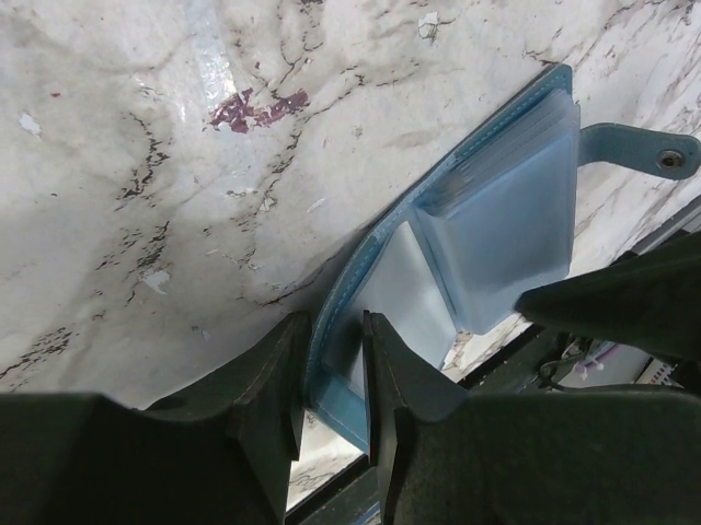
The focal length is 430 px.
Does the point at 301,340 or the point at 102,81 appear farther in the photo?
the point at 301,340

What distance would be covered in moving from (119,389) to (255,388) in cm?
6.4

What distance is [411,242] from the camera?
160mm

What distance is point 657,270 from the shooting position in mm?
150

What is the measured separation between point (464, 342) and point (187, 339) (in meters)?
0.170

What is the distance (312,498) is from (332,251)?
0.582 feet

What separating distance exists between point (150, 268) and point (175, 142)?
0.108 ft

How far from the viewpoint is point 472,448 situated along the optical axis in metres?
0.032

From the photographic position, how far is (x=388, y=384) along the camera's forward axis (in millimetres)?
85

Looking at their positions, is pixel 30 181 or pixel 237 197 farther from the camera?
pixel 237 197

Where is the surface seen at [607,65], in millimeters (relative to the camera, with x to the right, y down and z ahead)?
(110, -89, 185)

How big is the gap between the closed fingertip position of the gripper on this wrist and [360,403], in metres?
0.034

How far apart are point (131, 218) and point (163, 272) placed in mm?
18

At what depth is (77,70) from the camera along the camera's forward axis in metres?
0.078

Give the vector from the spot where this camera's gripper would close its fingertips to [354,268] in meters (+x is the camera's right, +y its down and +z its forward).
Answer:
(0.007, -0.019, -0.007)

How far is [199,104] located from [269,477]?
0.081m

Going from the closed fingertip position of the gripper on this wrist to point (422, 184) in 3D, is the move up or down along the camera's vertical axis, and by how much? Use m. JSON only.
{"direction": "up", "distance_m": 0.048}

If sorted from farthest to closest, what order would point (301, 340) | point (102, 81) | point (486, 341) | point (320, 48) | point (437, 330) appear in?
point (486, 341)
point (437, 330)
point (301, 340)
point (320, 48)
point (102, 81)

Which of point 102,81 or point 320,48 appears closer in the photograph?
point 102,81

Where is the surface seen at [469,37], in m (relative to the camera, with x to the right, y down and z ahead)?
(0.035, -0.070, 0.130)

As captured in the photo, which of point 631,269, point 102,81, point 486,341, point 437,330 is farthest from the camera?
point 486,341

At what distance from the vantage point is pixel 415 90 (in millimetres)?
129

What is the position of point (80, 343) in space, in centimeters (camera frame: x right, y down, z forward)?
(-6.9, 1.9, 10.7)

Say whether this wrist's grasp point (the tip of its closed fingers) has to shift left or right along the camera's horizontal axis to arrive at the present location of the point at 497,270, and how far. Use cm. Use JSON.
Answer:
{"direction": "right", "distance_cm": 6.7}

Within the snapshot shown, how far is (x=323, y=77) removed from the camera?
10.9cm

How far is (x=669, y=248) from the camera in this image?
153 millimetres

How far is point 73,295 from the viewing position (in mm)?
100
